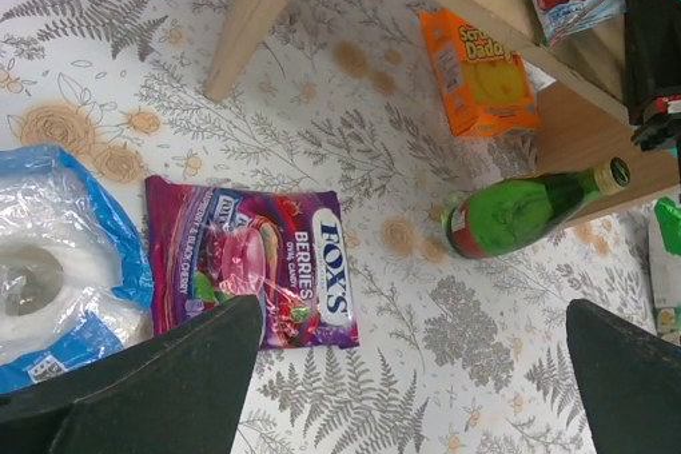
Left/right direction to push the magenta candy bag at pixel [220, 243] to the orange packet at pixel [485, 88]: right.
In image terms, the vertical direction the orange packet at pixel [485, 88] must move to reach the green bottle at pixel [517, 210] is down.
Pushing the magenta candy bag at pixel [220, 243] to the orange packet at pixel [485, 88] moves it, in depth from the camera, farther
To reach the magenta candy bag at pixel [220, 243], the green bottle at pixel [517, 210] would have to move horizontally in the image, toward the left.
the on-screen vertical direction for getting the magenta candy bag at pixel [220, 243] to the orange packet at pixel [485, 88] is up
